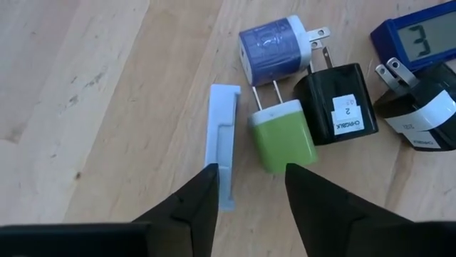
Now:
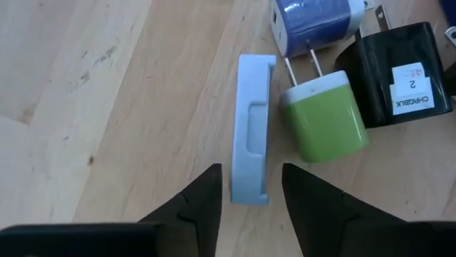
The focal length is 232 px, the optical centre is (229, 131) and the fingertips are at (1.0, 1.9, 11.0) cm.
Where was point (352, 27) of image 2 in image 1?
[303, 64]
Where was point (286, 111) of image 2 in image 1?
[252, 130]
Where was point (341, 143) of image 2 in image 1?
[296, 158]
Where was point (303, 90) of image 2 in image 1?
[264, 114]
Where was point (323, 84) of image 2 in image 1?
[280, 110]
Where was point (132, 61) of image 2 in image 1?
[119, 86]
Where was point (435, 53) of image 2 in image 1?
[364, 87]
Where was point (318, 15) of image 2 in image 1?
[275, 54]
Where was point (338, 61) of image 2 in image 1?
[295, 90]
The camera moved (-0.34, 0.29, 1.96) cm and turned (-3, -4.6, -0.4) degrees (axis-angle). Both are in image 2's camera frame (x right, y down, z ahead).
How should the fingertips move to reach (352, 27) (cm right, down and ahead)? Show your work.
Match in image 1: (303, 64)
Lens distortion: small
With the camera's turn undone = (303, 64) rotated by (3, 4.6, 0.4) degrees = (326, 49)
Parallax in x = 326 − 352 = -26 px
Pixels from centre = 326 − 229 = 97 px
Depth = (focal length × move right − pixels from centre × move ahead) / parallax = (232 × (-0.34) − 97 × 1.96) / (-26) = (-78.88 − 190.12) / (-26) = -269 / (-26) = 10.3 cm
Right of the camera = (x − centre x) × depth / focal length = (352 − 229) × 10.3 / 232 = 5.5 cm
Down from the camera = (y − centre y) × depth / focal length = (27 − 131) × 10.3 / 232 = -4.6 cm
Offset = (right, down, depth) − fingertips = (5.5, -4.6, 10.3) − (1.0, 1.9, 11.0) = (4.5, -6.5, -0.7) cm
Between the fingers? no
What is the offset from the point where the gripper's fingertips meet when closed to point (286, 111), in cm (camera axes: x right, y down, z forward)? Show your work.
Match in image 1: (252, 130)
Lens distortion: small
With the camera's turn undone = (252, 130) rotated by (3, 4.6, 0.4) degrees = (271, 118)
Parallax in x = 271 − 286 = -15 px
Pixels from centre = 271 − 229 = 42 px
Depth = (focal length × move right − pixels from centre × move ahead) / parallax = (232 × (-0.34) − 42 × 1.96) / (-15) = (-78.88 − 82.32) / (-15) = -161.2 / (-15) = 10.7 cm
Right of the camera = (x − centre x) × depth / focal length = (286 − 229) × 10.7 / 232 = 2.6 cm
Down from the camera = (y − centre y) × depth / focal length = (111 − 131) × 10.7 / 232 = -0.9 cm
Offset = (right, down, depth) − fingertips = (2.6, -0.9, 10.7) − (1.0, 1.9, 11.0) = (1.6, -2.8, -0.3) cm
Between the fingers? no
